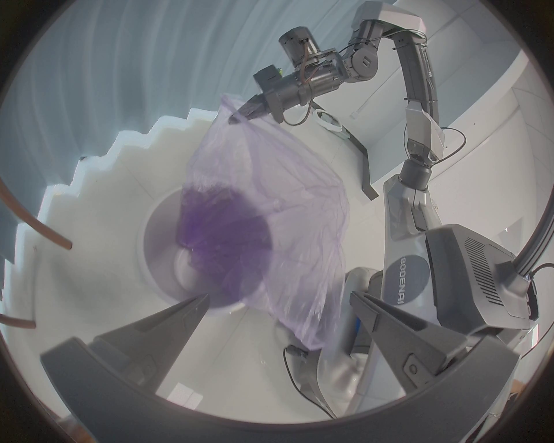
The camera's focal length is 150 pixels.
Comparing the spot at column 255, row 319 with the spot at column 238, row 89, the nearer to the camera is the spot at column 255, row 319.
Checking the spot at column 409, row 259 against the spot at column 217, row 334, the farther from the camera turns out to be the spot at column 217, row 334.
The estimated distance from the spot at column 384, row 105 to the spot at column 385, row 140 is 501 mm.
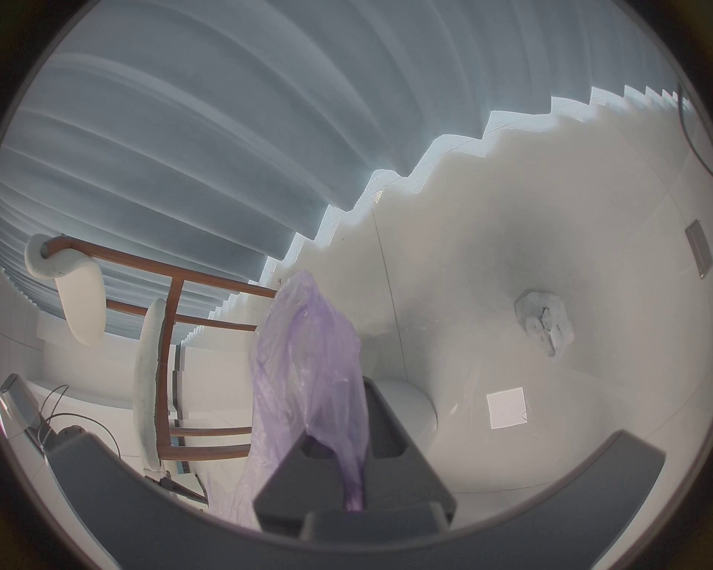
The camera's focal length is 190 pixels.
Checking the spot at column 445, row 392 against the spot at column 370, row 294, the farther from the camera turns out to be the spot at column 370, row 294.
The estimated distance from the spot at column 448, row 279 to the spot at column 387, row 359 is 218 mm.
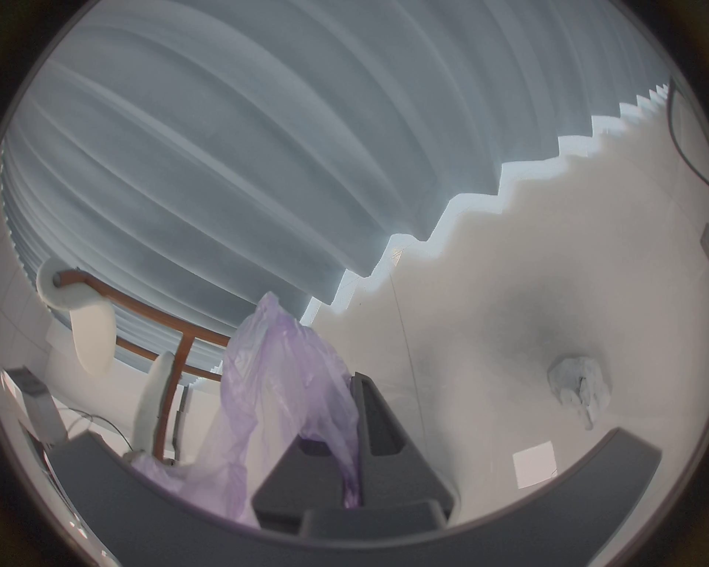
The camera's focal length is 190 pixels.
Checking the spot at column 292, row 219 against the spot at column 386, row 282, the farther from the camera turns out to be the spot at column 386, row 282.
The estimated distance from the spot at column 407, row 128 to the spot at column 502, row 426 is 597 mm.
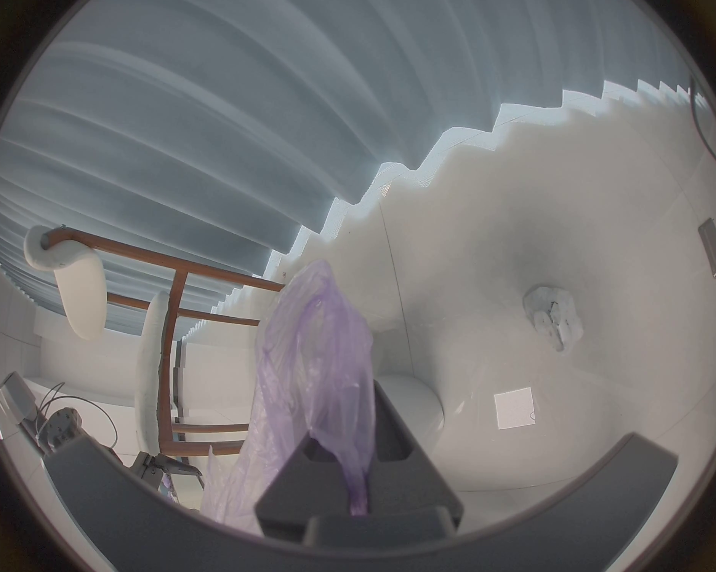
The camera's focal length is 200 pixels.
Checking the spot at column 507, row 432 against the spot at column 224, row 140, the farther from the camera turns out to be the spot at column 224, row 140.
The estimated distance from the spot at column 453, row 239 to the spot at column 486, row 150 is 270 mm.
